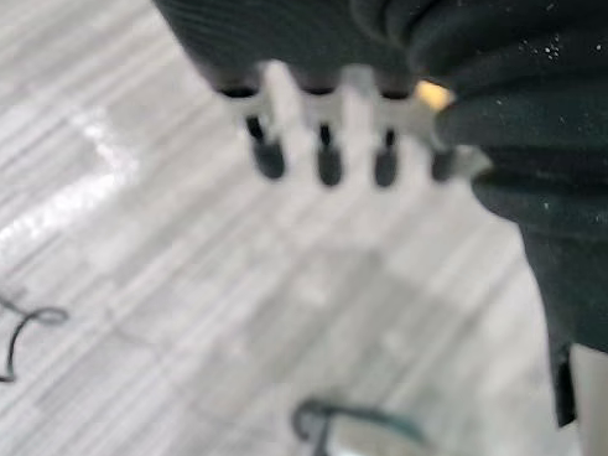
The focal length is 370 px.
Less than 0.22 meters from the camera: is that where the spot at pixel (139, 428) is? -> no
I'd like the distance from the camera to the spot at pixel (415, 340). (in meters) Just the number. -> 0.52
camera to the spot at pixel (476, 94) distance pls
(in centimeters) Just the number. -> 7
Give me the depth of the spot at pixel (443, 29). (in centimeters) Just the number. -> 6
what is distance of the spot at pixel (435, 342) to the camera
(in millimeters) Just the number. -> 516
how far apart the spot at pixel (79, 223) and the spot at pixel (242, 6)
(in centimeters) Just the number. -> 59
